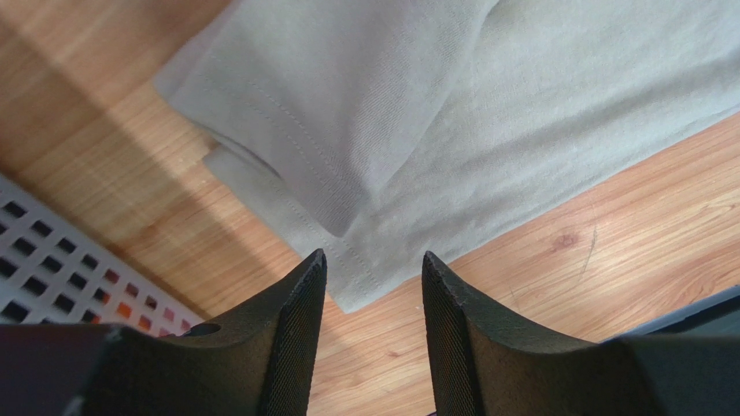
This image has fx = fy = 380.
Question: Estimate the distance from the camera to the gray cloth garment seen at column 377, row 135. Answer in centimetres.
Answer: 14.2 cm.

